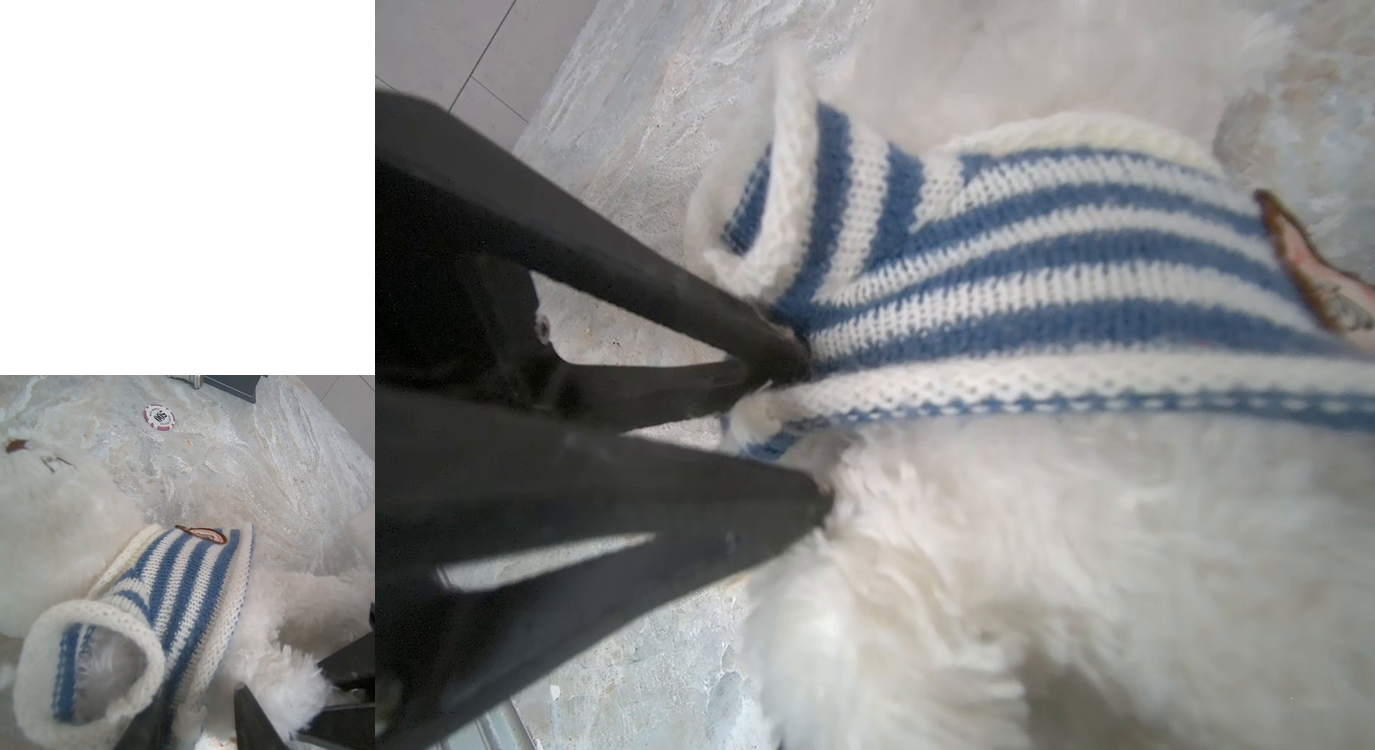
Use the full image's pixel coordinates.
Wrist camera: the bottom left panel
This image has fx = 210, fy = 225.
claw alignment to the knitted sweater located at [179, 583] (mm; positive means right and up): [-9, 37]
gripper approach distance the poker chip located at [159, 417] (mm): 269
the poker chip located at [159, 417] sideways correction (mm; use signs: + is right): -48
